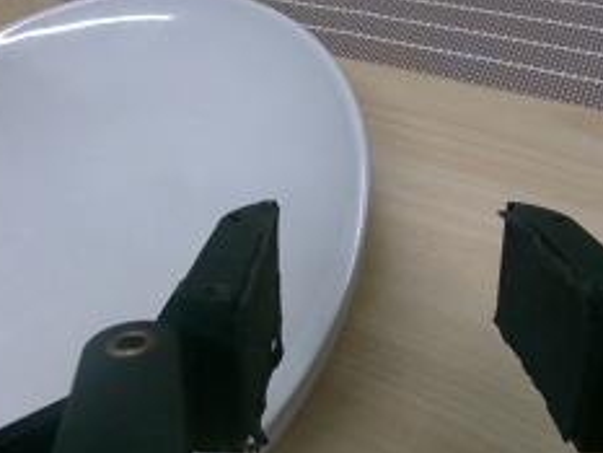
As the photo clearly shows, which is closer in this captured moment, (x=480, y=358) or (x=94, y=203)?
(x=480, y=358)

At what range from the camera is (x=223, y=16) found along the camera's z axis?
0.670 feet

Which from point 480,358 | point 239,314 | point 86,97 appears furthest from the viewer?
point 86,97

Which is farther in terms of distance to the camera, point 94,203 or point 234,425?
point 94,203

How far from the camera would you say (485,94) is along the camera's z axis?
19.2cm

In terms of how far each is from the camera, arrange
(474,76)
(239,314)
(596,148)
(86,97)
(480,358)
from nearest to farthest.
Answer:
(239,314) → (480,358) → (596,148) → (474,76) → (86,97)

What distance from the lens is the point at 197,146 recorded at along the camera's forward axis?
199 mm

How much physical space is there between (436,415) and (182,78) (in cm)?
14.5

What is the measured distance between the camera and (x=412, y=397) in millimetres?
147

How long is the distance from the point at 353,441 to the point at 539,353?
7.7 cm

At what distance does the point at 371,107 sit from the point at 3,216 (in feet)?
0.450

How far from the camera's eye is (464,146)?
0.183m

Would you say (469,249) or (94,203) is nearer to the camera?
(469,249)

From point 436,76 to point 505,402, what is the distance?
0.117m

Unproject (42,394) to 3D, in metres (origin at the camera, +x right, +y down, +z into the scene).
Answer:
(-0.076, 0.050, 0.175)

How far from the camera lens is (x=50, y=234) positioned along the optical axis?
20.2cm

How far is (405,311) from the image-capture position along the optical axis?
0.524 ft

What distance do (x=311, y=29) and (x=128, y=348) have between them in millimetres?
189

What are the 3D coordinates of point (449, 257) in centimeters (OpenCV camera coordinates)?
(4.4, 0.9, 16.5)

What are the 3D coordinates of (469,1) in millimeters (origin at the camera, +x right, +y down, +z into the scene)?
(68, -90, 218)

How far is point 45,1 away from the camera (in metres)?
0.293

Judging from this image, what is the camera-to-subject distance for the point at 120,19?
0.222 m

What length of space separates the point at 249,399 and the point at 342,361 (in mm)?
85
